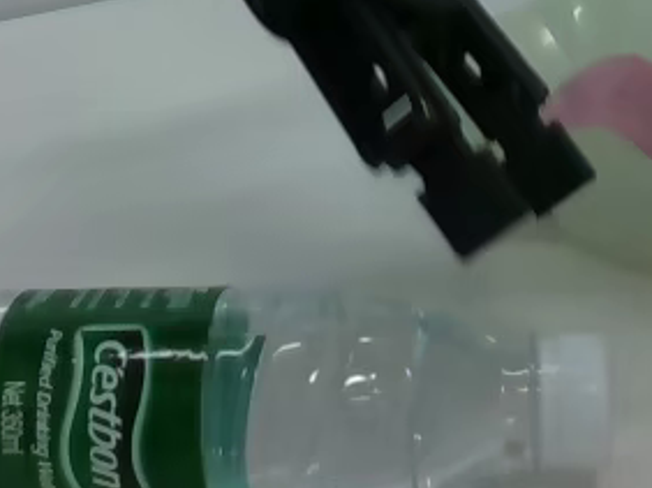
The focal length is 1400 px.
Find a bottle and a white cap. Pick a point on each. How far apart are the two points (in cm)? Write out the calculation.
Bottle: at (202, 410), depth ≈ 32.9 cm
White cap: at (572, 359), depth ≈ 34.6 cm
Difference in the image plane ≈ 9.0 cm
Depth difference = 34.6 - 32.9 = 1.7 cm
Distance = sqrt(difference in the image plane^2 + depth difference^2) = sqrt(9.0^2 + 1.7^2) = 9.2 cm
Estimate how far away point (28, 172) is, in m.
0.611
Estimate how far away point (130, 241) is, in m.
0.532
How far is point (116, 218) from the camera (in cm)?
55.6
